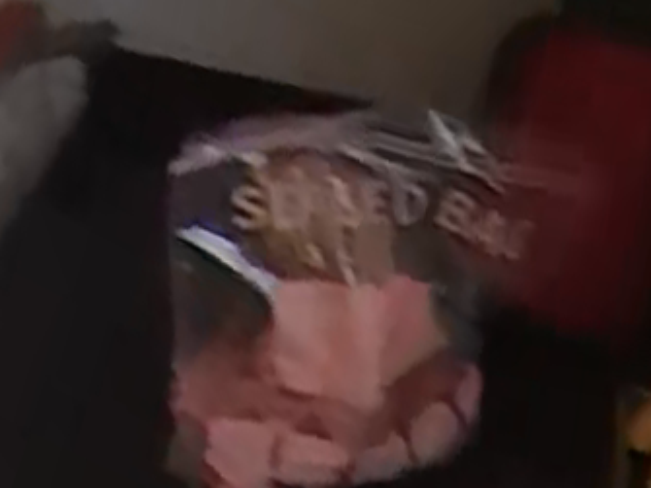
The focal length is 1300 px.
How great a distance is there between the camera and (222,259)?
747mm

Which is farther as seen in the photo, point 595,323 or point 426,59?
point 426,59

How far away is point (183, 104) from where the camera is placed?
98.7 cm

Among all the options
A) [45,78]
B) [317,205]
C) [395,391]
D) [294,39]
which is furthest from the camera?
[294,39]

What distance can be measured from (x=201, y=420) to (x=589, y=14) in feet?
1.26

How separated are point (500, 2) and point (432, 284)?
308 mm

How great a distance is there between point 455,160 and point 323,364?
0.14m

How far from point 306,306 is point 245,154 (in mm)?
97

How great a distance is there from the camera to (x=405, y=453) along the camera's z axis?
0.80m

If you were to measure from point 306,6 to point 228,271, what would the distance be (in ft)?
1.66

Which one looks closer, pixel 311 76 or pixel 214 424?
pixel 214 424

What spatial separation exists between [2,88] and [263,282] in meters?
0.48

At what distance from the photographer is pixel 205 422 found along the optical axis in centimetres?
80.2

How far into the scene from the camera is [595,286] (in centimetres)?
97.3

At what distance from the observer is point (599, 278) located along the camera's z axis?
964mm

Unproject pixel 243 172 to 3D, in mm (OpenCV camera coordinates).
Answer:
(-46, -41, 738)

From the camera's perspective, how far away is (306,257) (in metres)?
0.76

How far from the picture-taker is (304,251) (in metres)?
0.76

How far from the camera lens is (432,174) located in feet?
2.55

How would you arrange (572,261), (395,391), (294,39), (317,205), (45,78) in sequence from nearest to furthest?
(317,205) → (395,391) → (572,261) → (45,78) → (294,39)

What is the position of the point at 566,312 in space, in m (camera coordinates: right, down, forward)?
(0.185, 0.053, 1.023)

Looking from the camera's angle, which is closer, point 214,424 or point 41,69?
point 214,424

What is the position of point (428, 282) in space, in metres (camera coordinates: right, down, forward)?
(0.062, 0.024, 0.795)
